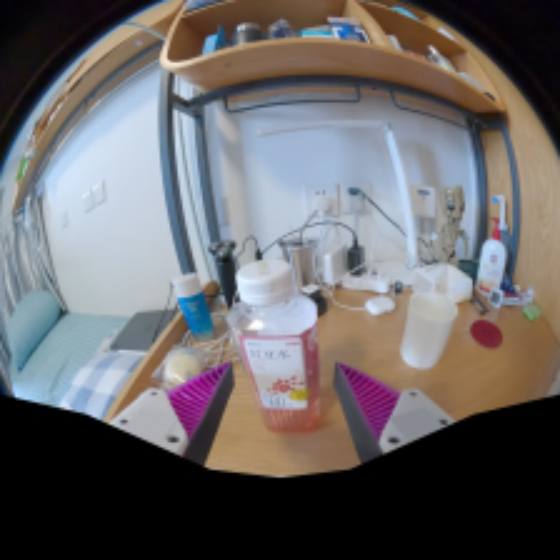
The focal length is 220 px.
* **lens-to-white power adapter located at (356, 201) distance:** 50.1 centimetres
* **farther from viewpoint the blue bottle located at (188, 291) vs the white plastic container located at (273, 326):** the blue bottle
